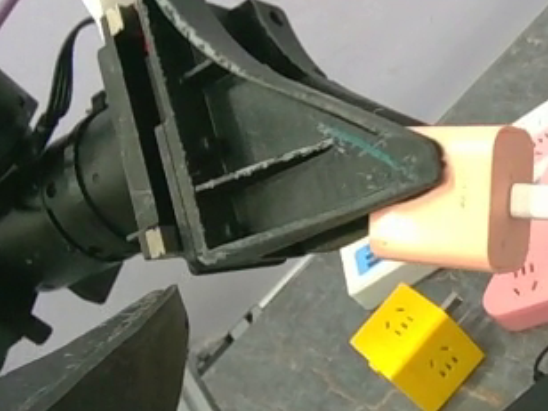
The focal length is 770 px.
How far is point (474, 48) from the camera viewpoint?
84.7 cm

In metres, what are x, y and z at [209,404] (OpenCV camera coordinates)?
(-0.056, 0.182, 0.713)

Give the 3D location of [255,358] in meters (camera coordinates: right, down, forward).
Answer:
(-0.015, 0.140, 0.709)

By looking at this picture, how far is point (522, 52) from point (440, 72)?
0.369ft

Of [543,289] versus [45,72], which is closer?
[543,289]

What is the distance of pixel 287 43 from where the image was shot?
294mm

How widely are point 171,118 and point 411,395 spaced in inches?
12.96

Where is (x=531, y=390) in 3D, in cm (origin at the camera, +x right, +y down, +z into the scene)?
(15.7, 11.3, 45.0)

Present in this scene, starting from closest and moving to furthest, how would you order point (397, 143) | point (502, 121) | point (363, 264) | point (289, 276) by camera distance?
point (397, 143) < point (363, 264) < point (502, 121) < point (289, 276)

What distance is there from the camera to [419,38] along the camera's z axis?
819mm

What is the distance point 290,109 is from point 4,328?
0.169 meters

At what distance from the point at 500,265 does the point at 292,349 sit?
0.486 meters

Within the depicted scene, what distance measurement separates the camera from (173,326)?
0.462 ft

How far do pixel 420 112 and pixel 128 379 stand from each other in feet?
2.510

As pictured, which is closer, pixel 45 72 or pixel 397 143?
pixel 397 143

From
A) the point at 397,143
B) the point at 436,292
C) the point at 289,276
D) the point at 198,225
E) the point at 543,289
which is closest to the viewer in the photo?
the point at 397,143

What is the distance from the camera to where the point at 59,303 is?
0.752 m

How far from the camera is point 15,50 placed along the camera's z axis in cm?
68.4

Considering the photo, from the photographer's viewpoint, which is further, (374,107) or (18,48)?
(18,48)

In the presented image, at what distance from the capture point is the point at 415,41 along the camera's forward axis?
81.7cm

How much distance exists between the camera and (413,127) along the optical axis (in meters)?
0.249

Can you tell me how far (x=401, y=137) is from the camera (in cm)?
22.0

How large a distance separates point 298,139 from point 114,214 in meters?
0.086
